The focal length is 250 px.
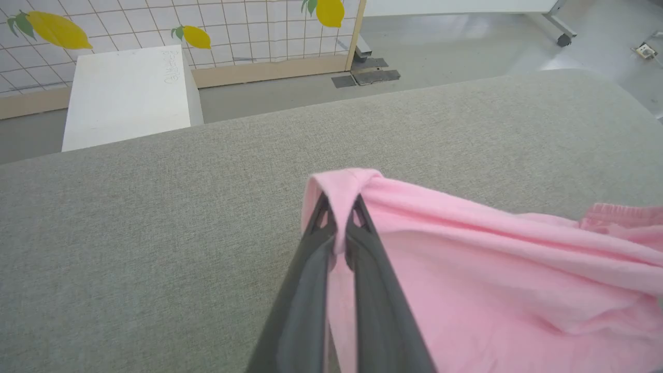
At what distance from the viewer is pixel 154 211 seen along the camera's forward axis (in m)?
0.195

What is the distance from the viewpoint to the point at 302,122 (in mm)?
266

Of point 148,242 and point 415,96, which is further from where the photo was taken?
point 415,96

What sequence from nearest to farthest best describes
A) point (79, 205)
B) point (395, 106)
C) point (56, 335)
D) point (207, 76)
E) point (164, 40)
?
point (56, 335)
point (79, 205)
point (395, 106)
point (164, 40)
point (207, 76)

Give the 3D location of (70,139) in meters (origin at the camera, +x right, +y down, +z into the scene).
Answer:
(-0.469, -0.070, 0.442)

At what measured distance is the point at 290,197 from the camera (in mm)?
214

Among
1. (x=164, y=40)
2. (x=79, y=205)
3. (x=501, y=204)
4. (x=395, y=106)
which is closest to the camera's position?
(x=79, y=205)

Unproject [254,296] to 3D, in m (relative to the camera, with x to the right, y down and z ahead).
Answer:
(-0.051, 0.080, 0.171)

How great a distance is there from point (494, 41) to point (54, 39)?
1.468 m

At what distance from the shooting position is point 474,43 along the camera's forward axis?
106.3 cm

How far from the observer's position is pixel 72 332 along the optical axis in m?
0.148

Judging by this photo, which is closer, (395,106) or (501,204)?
(501,204)

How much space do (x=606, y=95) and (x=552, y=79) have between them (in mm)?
97

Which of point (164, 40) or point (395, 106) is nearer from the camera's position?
point (395, 106)

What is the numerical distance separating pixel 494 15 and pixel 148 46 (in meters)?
1.471

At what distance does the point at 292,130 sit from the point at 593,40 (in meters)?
1.920

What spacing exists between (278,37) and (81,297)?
2.216ft

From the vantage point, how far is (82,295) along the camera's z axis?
0.159 metres

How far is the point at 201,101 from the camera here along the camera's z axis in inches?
27.81

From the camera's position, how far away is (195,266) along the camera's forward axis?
0.177m

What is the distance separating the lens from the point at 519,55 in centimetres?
107.1

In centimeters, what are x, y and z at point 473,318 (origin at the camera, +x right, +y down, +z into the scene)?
(9.5, 9.3, 16.5)

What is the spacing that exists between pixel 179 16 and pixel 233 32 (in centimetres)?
11.8
